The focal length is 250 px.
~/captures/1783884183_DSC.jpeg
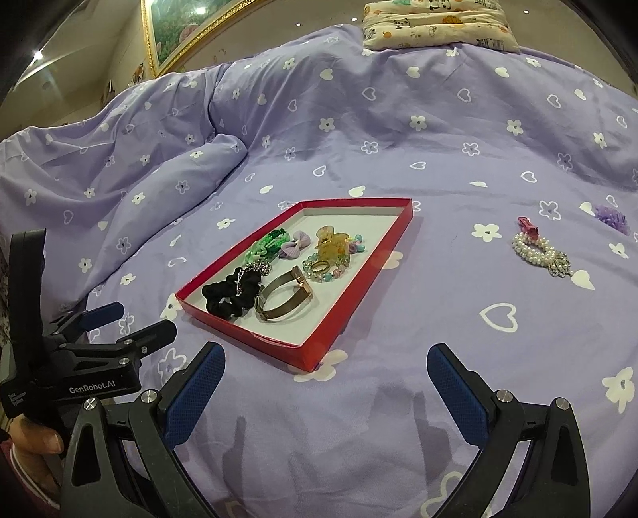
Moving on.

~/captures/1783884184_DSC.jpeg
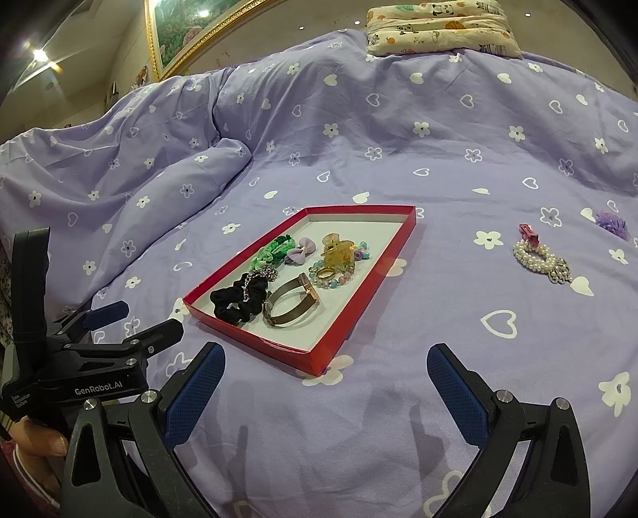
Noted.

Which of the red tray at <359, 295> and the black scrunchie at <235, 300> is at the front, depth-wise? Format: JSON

{"result": "red tray"}

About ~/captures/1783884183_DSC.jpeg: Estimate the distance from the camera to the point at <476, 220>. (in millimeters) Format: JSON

{"result_mm": 290}

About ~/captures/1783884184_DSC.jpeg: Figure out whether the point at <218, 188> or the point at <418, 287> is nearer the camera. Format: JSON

{"result": "point at <418, 287>"}

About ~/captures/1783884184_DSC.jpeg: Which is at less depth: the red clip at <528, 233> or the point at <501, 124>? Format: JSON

{"result": "red clip at <528, 233>"}

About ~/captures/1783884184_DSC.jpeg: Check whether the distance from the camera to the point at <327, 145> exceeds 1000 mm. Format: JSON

{"result": false}

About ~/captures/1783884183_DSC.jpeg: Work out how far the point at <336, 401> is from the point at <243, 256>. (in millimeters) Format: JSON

{"result_mm": 271}

